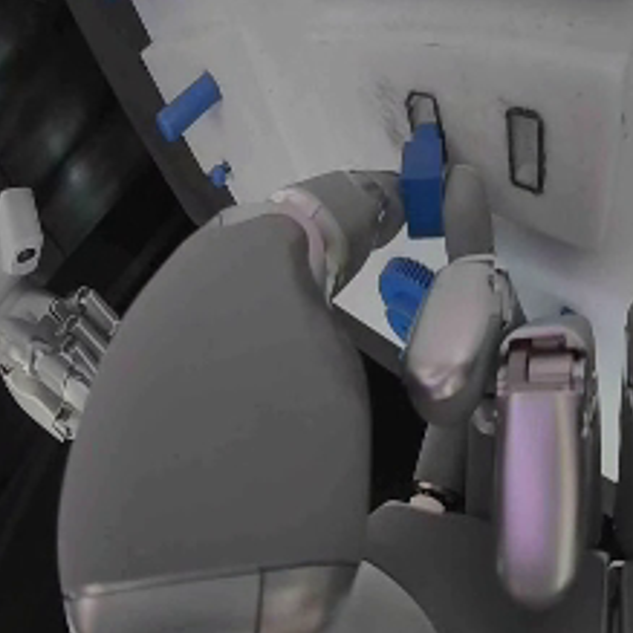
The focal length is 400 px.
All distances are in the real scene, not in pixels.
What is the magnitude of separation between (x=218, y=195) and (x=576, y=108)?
401 millimetres

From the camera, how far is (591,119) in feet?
0.251

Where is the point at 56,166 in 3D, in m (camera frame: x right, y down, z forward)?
(-0.703, -0.298, 0.915)

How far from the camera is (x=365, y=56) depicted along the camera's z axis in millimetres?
123

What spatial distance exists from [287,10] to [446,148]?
0.282ft

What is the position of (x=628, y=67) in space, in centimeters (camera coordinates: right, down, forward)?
(7.3, -4.8, 6.6)

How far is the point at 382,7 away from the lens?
0.113 m

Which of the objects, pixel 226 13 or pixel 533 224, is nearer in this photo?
pixel 533 224

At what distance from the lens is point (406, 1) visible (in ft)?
0.345

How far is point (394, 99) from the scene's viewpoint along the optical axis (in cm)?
12.6

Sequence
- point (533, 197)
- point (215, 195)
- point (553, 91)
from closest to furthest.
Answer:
point (553, 91) → point (533, 197) → point (215, 195)

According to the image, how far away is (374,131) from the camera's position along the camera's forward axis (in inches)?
5.75

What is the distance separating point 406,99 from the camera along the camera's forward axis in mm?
122

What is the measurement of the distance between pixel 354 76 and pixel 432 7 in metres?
0.040

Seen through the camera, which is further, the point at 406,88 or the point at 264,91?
the point at 264,91

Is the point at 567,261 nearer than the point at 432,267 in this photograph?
Yes

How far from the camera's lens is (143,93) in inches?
16.01

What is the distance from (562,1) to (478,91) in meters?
0.032

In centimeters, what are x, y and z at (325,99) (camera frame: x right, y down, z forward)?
(0.2, -7.2, 15.6)

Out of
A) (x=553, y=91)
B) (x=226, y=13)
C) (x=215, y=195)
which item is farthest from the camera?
(x=215, y=195)

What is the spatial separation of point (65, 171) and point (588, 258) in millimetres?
1163

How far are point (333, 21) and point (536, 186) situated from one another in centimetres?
9.0

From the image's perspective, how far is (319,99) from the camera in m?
0.173
